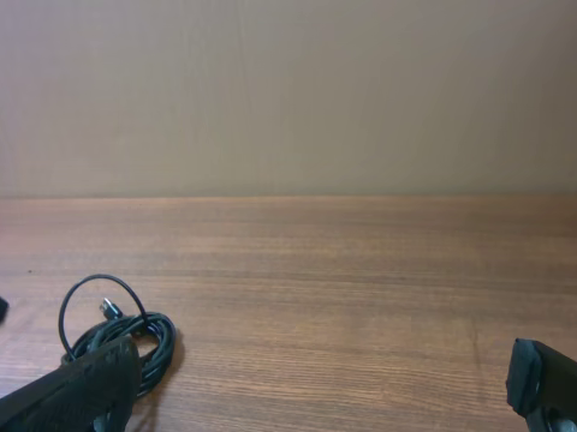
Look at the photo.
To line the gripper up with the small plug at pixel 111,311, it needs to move 0.223 metres left.
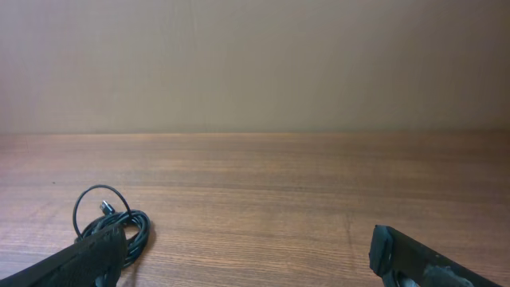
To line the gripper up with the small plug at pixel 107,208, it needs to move 0.224 metres left.
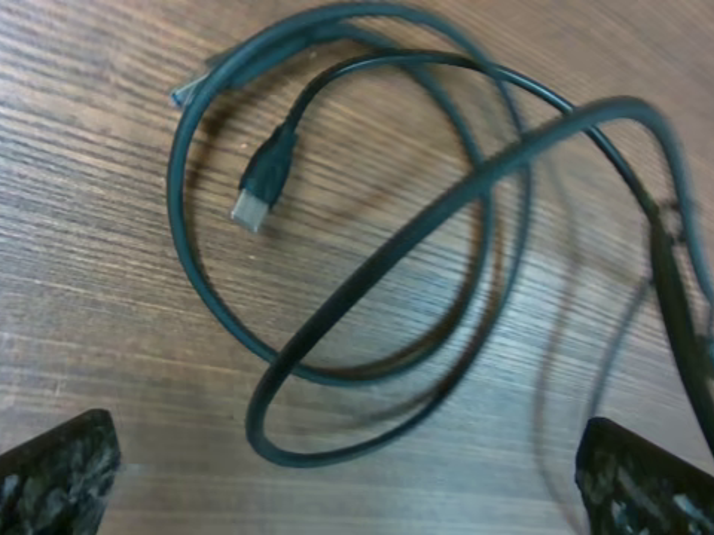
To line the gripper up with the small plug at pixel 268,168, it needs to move 0.021 metres left.
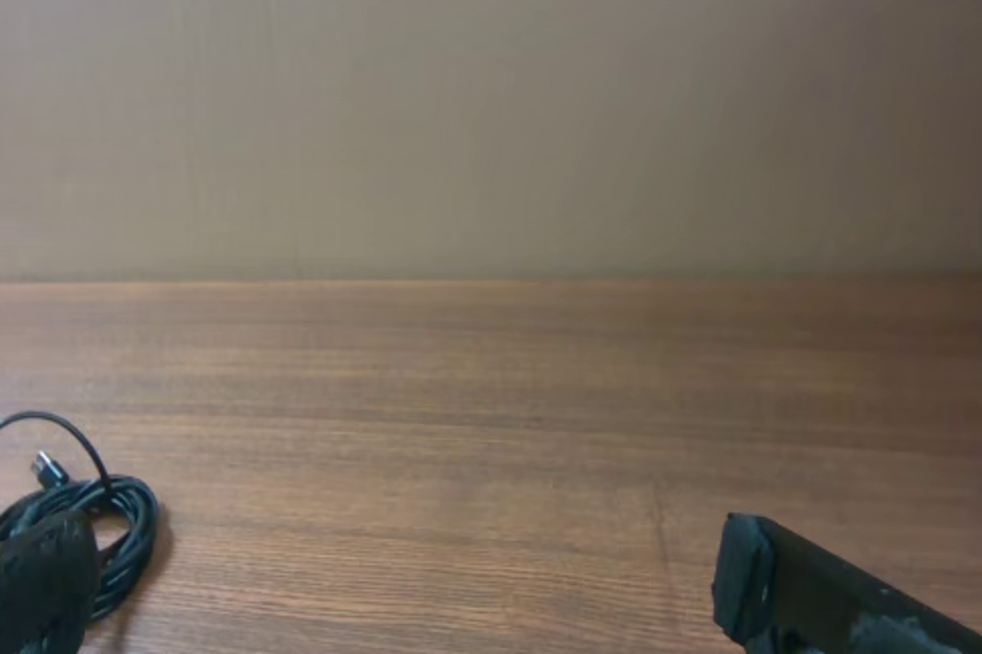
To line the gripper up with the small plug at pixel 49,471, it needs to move 0.224 metres left.
